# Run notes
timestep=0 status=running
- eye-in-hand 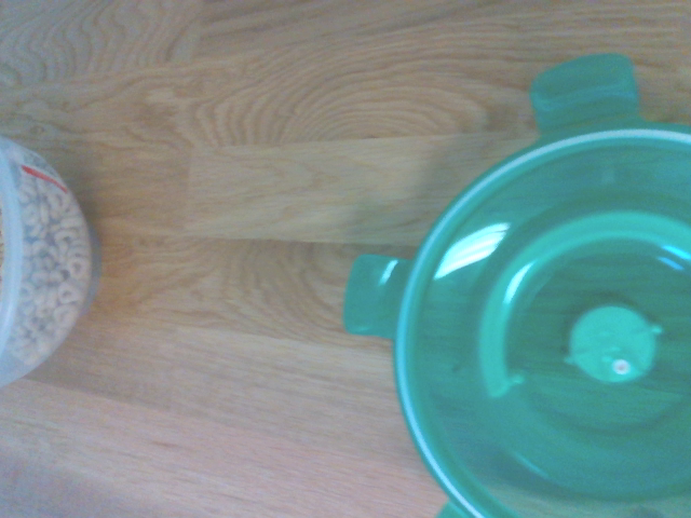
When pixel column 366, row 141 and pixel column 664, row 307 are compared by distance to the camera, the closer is pixel column 664, row 307.
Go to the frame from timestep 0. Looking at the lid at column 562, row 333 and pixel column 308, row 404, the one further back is pixel column 308, row 404.
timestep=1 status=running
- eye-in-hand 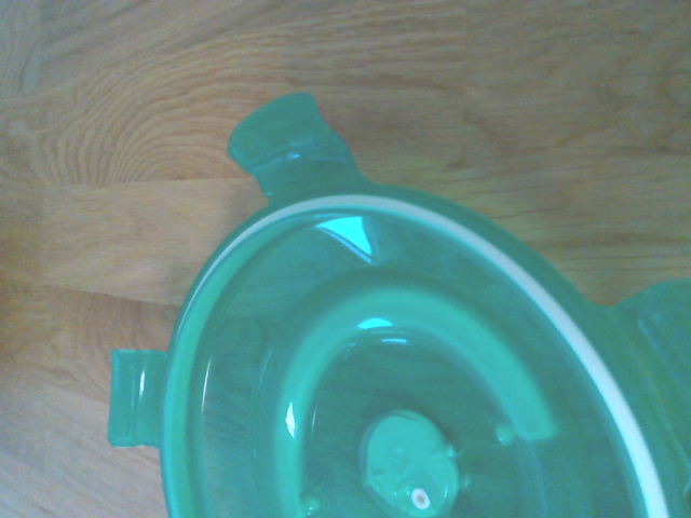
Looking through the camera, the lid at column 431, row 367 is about 0.177 m away.
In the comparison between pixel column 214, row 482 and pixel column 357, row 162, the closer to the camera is pixel column 357, row 162.
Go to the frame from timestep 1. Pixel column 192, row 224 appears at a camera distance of 0.252 m.
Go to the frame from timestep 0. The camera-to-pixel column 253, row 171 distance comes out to 0.345 m.
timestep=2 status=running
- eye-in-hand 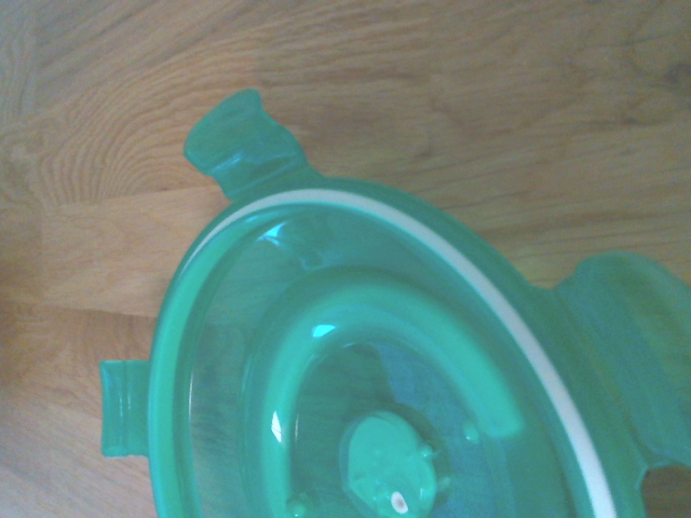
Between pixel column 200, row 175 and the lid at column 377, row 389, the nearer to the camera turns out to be the lid at column 377, row 389.
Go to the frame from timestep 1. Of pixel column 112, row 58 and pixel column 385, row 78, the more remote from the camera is pixel column 112, row 58.
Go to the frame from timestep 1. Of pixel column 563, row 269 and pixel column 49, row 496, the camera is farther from pixel column 49, row 496.
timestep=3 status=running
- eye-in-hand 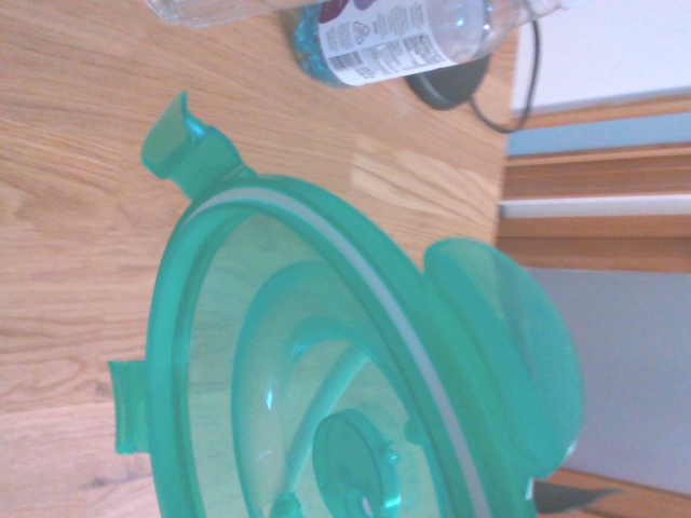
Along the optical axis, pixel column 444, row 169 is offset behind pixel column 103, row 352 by 0.264 m.
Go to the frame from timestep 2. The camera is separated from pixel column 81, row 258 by 0.303 m.
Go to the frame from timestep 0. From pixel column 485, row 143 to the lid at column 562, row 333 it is 0.084 m.
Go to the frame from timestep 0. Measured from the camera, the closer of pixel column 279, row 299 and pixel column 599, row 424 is pixel column 599, row 424.
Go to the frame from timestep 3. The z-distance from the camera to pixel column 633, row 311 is 1.601 m.
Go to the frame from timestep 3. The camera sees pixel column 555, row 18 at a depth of 1.062 m.
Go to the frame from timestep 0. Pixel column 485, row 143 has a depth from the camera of 0.277 m.
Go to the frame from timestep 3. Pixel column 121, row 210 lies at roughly 0.390 m from the camera.
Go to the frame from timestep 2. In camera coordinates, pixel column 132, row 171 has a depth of 0.266 m.
